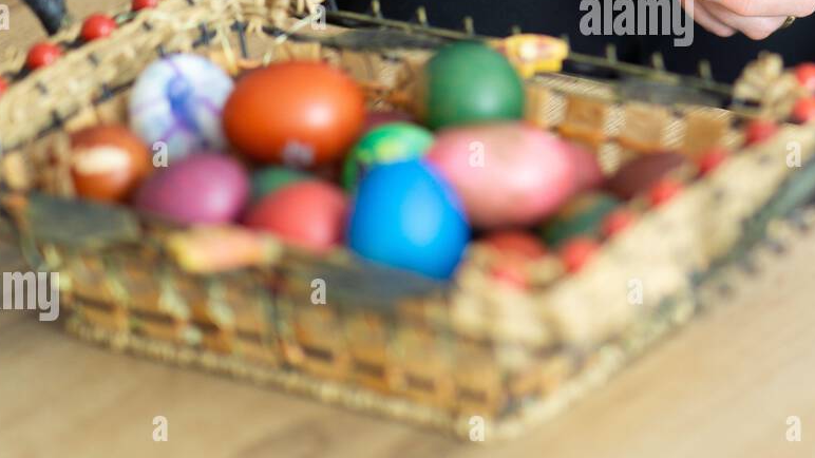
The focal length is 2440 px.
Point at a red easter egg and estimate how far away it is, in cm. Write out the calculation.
Position in the image: (294, 112)
Edges: (223, 116), (363, 110)
Apparent size = sqrt((363 - 223)**2 + (116 - 110)**2) = 140 px
Real size ~ 5.6 cm
Distance from the camera = focal length * real size / apparent size = 2440 * 5.6 / 140 = 97.6 cm
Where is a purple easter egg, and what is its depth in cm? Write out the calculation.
Position in the image: (196, 189)
Edges: (136, 197), (250, 184)
Apparent size = sqrt((250 - 136)**2 + (197 - 184)**2) = 115 px
Real size ~ 4.4 cm
Distance from the camera = focal length * real size / apparent size = 2440 * 4.4 / 115 = 93.4 cm
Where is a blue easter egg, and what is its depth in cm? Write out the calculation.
Position in the image: (409, 220)
Edges: (360, 185), (461, 256)
Apparent size = sqrt((461 - 360)**2 + (256 - 185)**2) = 123 px
Real size ~ 4.6 cm
Distance from the camera = focal length * real size / apparent size = 2440 * 4.6 / 123 = 91.3 cm
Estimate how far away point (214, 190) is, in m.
0.929
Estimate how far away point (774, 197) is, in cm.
92.5
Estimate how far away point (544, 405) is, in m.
0.915
